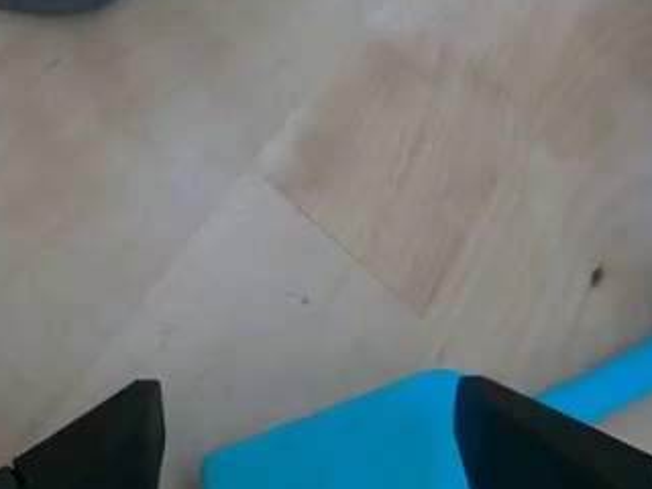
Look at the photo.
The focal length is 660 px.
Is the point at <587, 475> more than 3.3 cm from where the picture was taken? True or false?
true
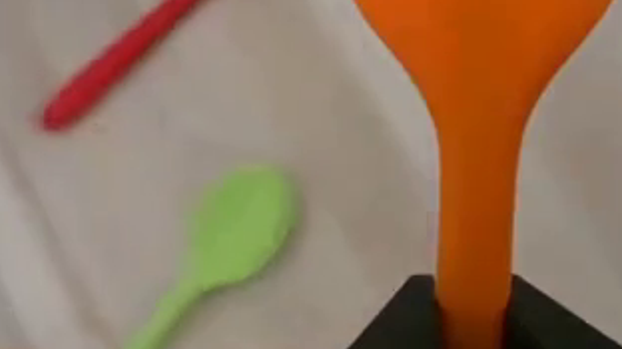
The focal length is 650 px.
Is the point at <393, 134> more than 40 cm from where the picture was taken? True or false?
false
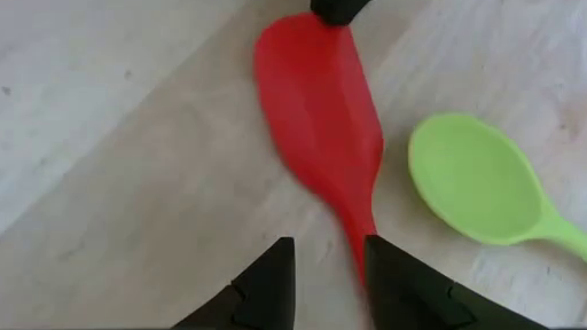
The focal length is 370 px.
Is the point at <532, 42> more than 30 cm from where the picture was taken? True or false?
false
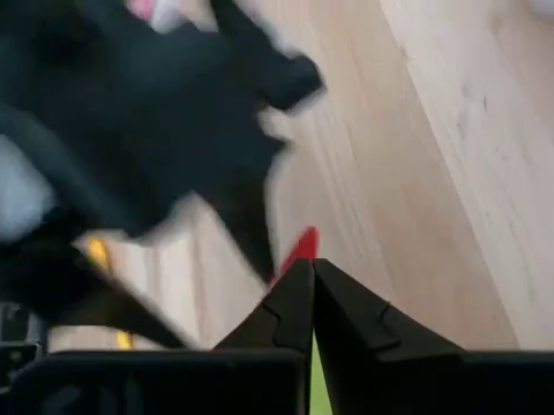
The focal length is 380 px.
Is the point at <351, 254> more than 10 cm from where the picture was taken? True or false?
true
